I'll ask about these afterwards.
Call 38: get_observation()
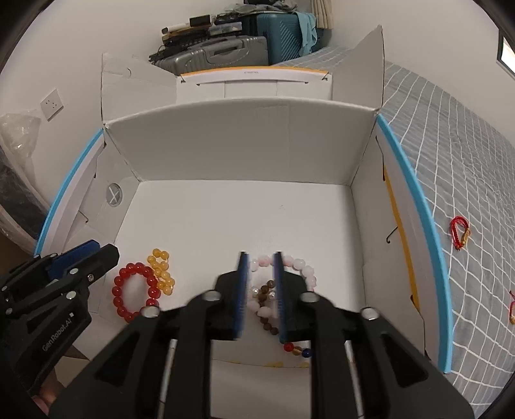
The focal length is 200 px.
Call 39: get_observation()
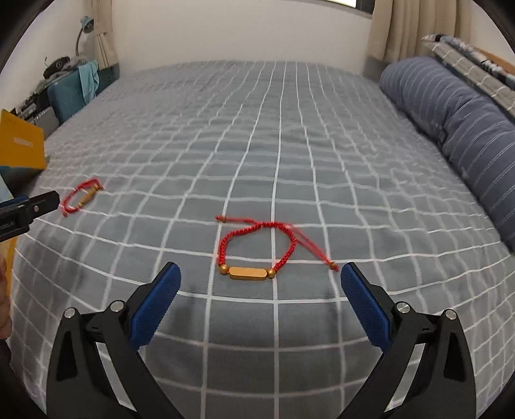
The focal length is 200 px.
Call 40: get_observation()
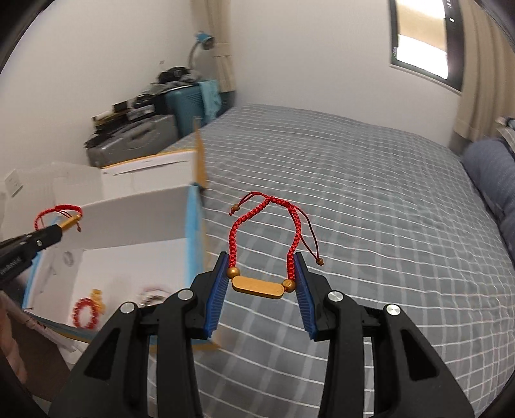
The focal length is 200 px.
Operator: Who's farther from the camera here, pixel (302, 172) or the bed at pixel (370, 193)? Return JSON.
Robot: {"value": "pixel (302, 172)"}
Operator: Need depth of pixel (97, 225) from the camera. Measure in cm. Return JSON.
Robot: {"value_cm": 29.8}
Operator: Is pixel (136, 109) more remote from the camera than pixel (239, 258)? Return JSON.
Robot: {"value": true}
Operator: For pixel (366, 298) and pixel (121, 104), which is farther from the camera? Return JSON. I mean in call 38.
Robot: {"value": "pixel (121, 104)"}
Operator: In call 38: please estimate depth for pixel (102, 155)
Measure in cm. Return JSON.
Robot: {"value_cm": 19.0}
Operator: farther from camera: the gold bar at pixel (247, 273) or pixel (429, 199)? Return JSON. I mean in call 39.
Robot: {"value": "pixel (429, 199)"}
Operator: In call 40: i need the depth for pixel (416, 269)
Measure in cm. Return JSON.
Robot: {"value_cm": 29.5}
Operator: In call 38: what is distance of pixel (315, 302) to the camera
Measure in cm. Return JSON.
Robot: {"value_cm": 7.0}
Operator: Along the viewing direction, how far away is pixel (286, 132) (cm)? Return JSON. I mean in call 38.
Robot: {"value_cm": 19.8}
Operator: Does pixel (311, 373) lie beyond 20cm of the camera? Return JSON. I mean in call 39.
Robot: {"value": false}
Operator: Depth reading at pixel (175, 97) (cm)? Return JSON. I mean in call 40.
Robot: {"value_cm": 82.1}
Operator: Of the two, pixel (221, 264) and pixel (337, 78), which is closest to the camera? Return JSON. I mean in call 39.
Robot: {"value": "pixel (221, 264)"}
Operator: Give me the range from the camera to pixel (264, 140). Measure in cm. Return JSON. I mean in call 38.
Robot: {"value_cm": 20.8}
